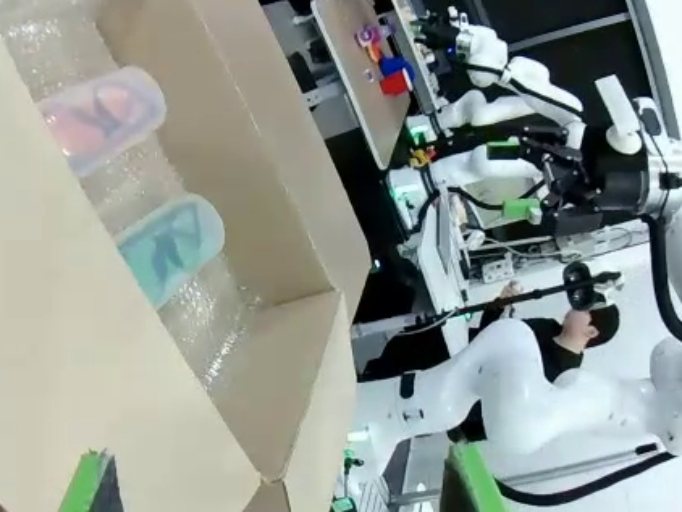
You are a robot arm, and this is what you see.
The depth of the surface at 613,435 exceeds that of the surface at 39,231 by 0.67 metres.
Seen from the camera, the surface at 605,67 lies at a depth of 4.34 metres.
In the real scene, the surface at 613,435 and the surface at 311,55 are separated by 1.44 metres, point to point.
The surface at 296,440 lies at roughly 0.38 metres from the camera.
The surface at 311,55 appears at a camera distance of 1.84 metres.
